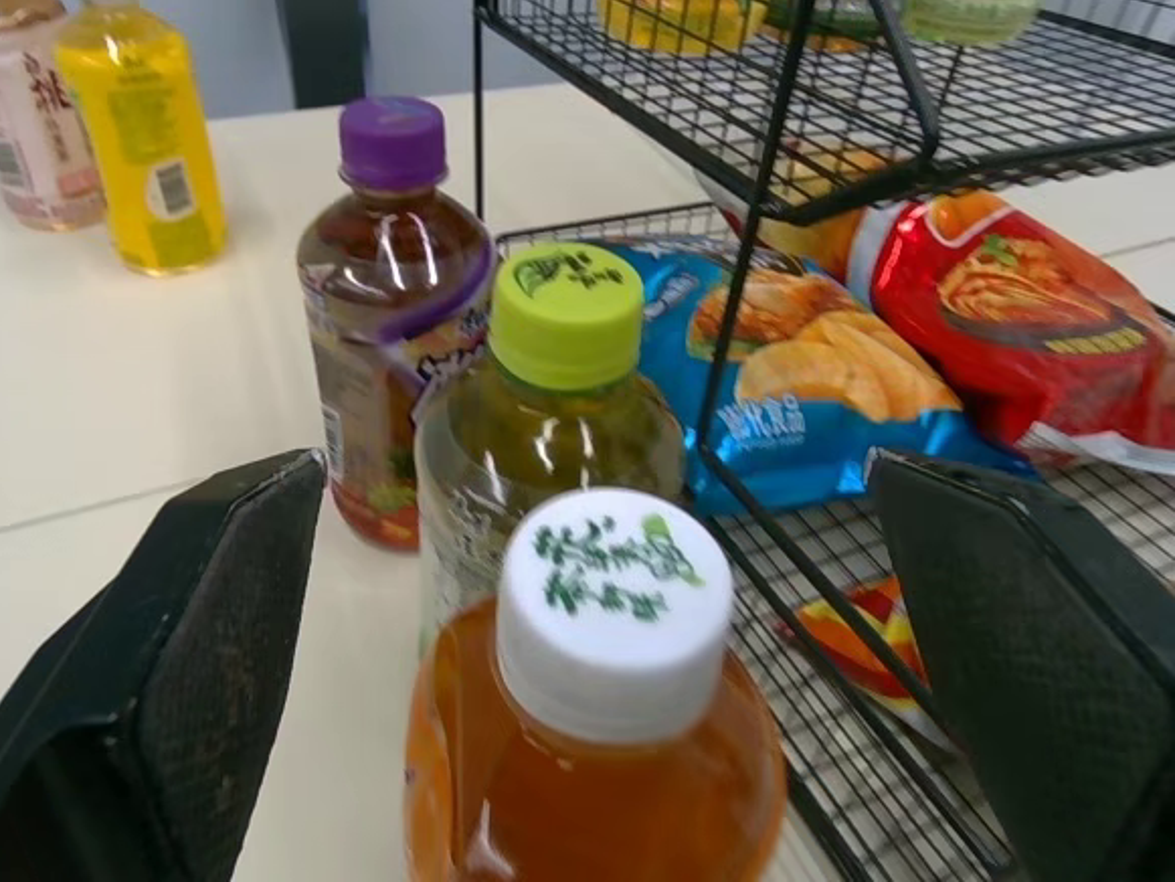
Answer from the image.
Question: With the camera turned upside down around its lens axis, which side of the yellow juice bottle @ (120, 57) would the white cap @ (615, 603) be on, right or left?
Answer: Left.

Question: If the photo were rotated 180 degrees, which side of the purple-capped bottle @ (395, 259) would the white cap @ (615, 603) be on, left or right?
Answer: Left.

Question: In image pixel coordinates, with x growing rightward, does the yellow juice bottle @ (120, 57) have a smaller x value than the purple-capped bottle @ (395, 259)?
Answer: Yes.

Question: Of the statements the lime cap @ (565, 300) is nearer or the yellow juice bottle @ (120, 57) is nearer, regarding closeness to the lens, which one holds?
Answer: The lime cap is nearer.

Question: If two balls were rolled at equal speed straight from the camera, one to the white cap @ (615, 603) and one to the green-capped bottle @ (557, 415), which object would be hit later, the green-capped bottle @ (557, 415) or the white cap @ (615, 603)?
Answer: The green-capped bottle.

